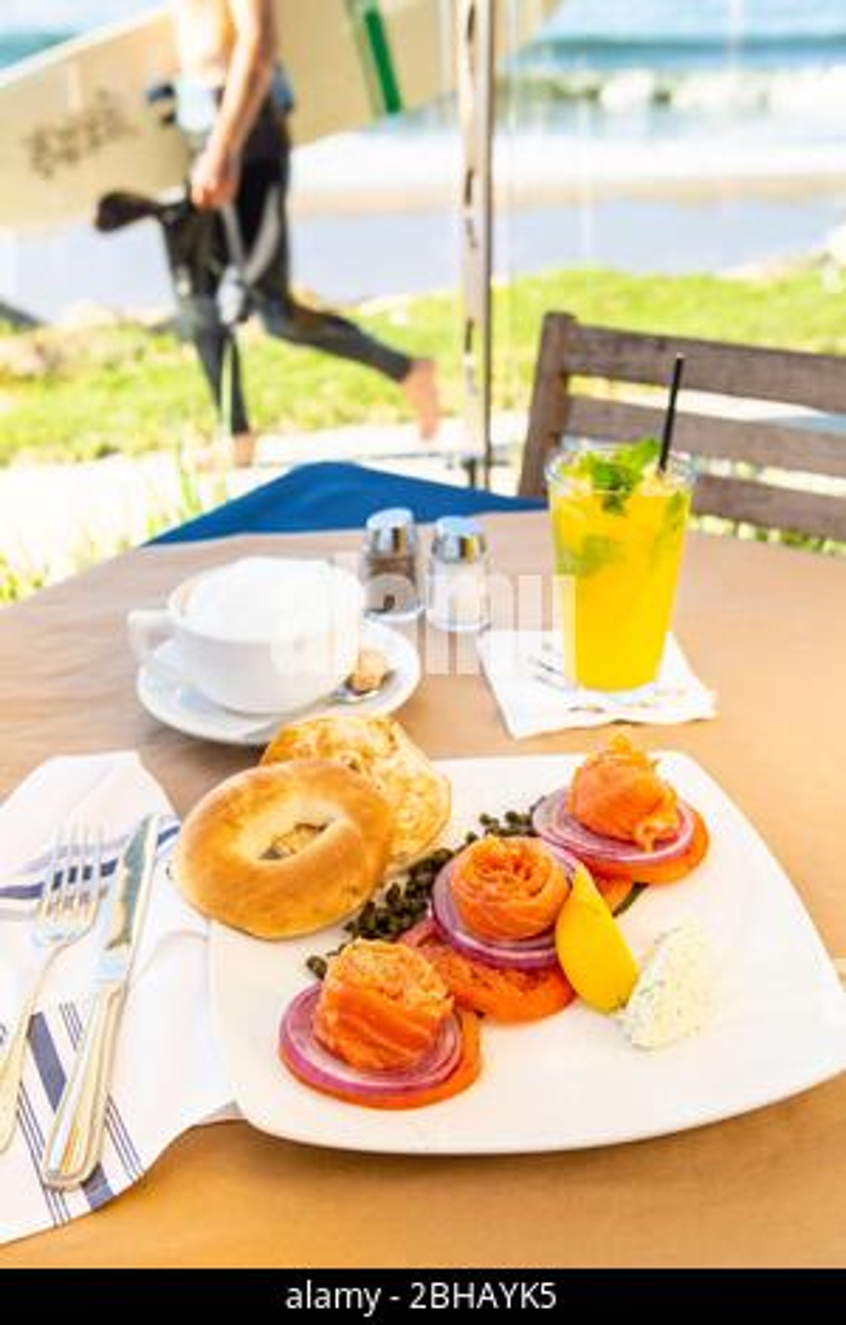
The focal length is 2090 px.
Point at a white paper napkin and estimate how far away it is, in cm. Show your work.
Pixel: (576, 706)
Opposite edges: (489, 678), (714, 706)
Apparent size = √((714 − 489)² + (706 − 678)²) = 227 px
Actual size ≈ 13.3 cm
Depth = focal length × actual size / apparent size = 2090 × 13.3 / 227 = 122.5 cm
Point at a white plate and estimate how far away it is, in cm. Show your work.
Pixel: (263, 725)
Opposite edges: (150, 714), (418, 672)
Apparent size = √((418 − 150)² + (714 − 672)²) = 271 px
Actual size ≈ 15.4 cm
Depth = focal length × actual size / apparent size = 2090 × 15.4 / 271 = 118.8 cm
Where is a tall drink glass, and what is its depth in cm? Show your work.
Pixel: (616, 556)
Opposite edges: (613, 689), (618, 446)
Apparent size = √((618 − 613)² + (689 − 446)²) = 243 px
Actual size ≈ 14.3 cm
Depth = focal length × actual size / apparent size = 2090 × 14.3 / 243 = 123.0 cm
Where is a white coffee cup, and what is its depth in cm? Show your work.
Pixel: (255, 632)
Opposite edges: (133, 644), (359, 624)
Apparent size = √((359 − 133)² + (644 − 624)²) = 227 px
Actual size ≈ 12.6 cm
Depth = focal length × actual size / apparent size = 2090 × 12.6 / 227 = 116.0 cm
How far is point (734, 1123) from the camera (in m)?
0.92
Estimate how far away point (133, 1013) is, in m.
0.97
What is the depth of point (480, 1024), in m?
0.94
